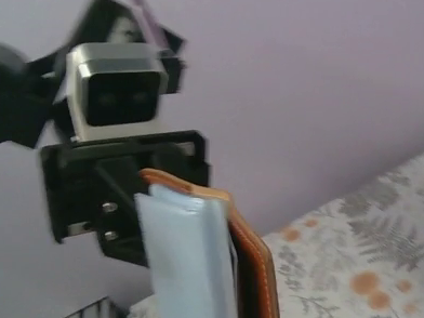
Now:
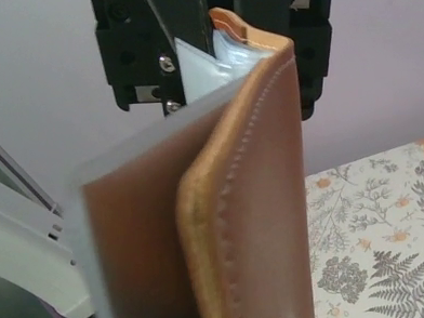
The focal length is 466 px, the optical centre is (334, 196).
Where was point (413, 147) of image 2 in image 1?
[274, 236]
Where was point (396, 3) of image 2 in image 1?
[239, 122]
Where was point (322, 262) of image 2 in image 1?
out of view
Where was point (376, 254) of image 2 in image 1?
out of view
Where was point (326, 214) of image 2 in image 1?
hidden
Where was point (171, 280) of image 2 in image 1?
on the gripper
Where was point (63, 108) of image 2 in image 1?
out of view
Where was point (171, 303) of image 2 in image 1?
on the gripper
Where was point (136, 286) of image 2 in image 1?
on the gripper
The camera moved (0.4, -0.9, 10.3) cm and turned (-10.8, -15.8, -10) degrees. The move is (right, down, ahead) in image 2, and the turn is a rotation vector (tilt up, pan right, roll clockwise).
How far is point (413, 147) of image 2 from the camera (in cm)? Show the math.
Match in image 1: (274, 236)
Lens distortion: small
With the camera's turn undone = (274, 236) rotated by (10.8, 15.8, 10) degrees = (405, 148)
Disparity in x = 405 - 413 = -8 px, too small to triangulate
Depth: about 67.5 cm
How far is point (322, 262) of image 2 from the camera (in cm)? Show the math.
Match in image 1: out of view, so can't triangulate
Depth: about 56.8 cm
